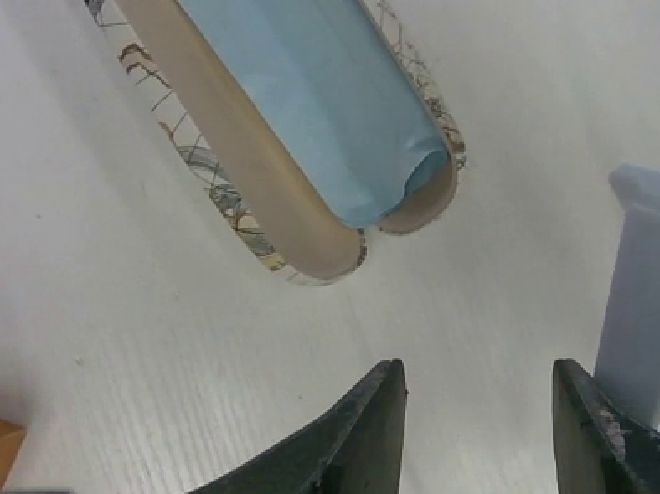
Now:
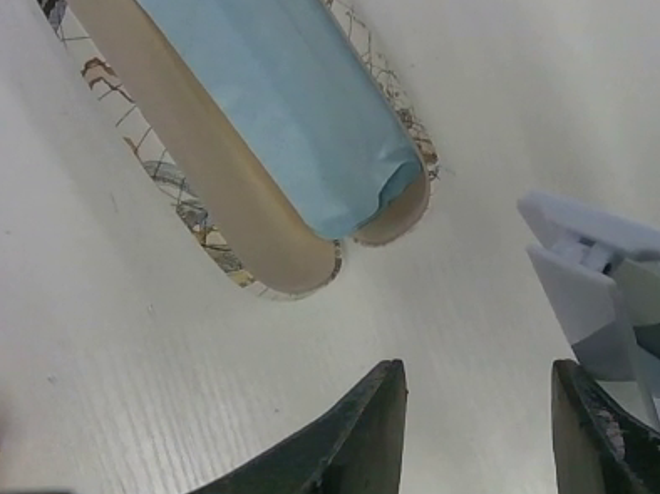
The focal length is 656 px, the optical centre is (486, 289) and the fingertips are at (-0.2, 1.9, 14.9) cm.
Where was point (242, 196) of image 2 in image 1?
[270, 183]
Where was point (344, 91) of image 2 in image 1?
[373, 80]
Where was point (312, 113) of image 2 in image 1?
[340, 102]
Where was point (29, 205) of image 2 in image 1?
[61, 188]
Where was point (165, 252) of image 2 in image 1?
[193, 237]
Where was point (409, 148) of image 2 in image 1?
[437, 137]
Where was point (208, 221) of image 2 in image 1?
[241, 205]
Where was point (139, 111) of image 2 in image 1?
[176, 96]
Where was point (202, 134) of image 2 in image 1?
[232, 121]
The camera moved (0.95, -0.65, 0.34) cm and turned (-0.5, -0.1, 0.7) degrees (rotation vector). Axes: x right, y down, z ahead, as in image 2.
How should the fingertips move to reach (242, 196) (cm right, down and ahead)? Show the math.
Same point in image 1: (270, 183)
Lens distortion: small
With the camera's turn undone = (270, 183) rotated by (0.5, 0.1, -0.7) degrees = (270, 180)
Shift in x = 270 - 242 = 28 px
Pixels from centre = 270 - 486 = -216 px
Depth = (focal length · move right - pixels from centre · move ahead) / shift = (656 · 0.95 - (-216) · 0.34) / 28 = (623.2 - (-73.44)) / 28 = 696.64 / 28 = 24.9 cm
Right of the camera = (x - centre x) · depth / focal length = (242 - 486) · 24.9 / 656 = -9.3 cm
Down from the camera = (y - centre y) · depth / focal length = (196 - 289) · 24.9 / 656 = -3.5 cm
From the fingertips = (right, down, depth) - fingertips = (-9.3, -3.5, 24.9) - (-0.2, 1.9, 14.9) = (-9.1, -5.4, 10.0) cm
Between the fingers? no
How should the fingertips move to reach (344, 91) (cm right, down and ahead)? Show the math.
Same point in image 1: (373, 80)
Lens distortion: small
With the camera's turn undone = (373, 80) rotated by (0.5, 0.1, -0.7) degrees = (371, 75)
Shift in x = 371 - 344 = 27 px
Pixels from centre = 371 - 486 = -115 px
Depth = (focal length · move right - pixels from centre · move ahead) / shift = (656 · 0.95 - (-115) · 0.34) / 27 = (623.2 - (-39.1)) / 27 = 662.3 / 27 = 24.5 cm
Right of the camera = (x - centre x) · depth / focal length = (344 - 486) · 24.5 / 656 = -5.3 cm
Down from the camera = (y - centre y) · depth / focal length = (91 - 289) · 24.5 / 656 = -7.4 cm
From the fingertips = (right, down, depth) - fingertips = (-5.3, -7.4, 24.5) - (-0.2, 1.9, 14.9) = (-5.1, -9.3, 9.6) cm
Between the fingers? no
